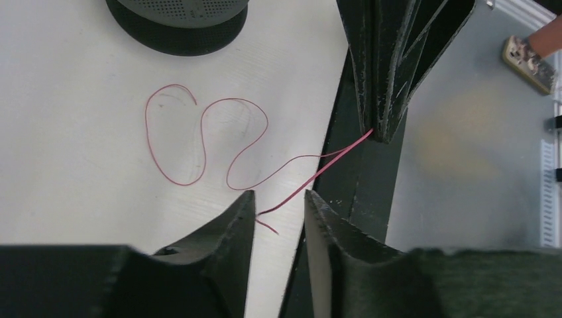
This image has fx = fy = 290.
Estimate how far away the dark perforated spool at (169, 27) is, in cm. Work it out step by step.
Real size ~ 15.7 cm
Endpoints: (123, 27), (241, 27)
Size in the image = 241 - 123 = 118 px
Depth = focal length * real size / size in the image = 290 * 15.7 / 118 = 38.6 cm
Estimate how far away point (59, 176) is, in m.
0.320
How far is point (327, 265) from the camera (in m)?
0.068
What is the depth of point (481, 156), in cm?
54.7
